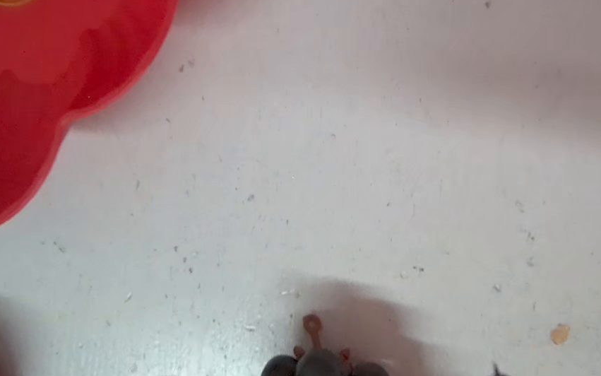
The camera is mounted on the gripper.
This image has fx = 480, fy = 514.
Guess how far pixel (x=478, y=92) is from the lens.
Roughly 0.18 metres.
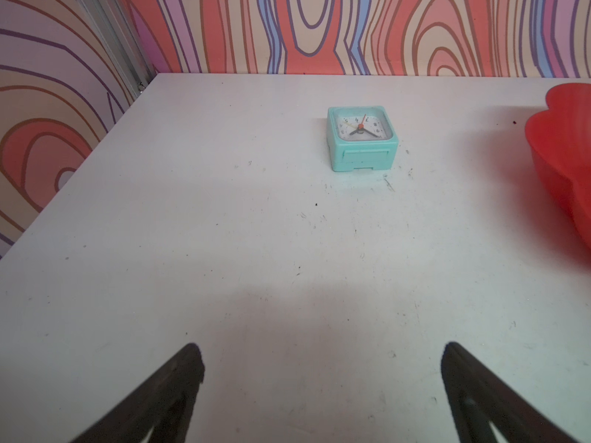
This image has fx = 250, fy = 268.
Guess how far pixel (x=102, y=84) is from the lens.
Roughly 0.35 metres.
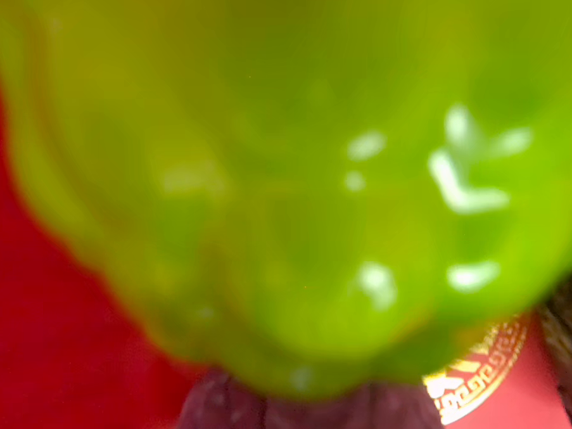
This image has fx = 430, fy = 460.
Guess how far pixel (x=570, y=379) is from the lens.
Roughly 0.09 metres.
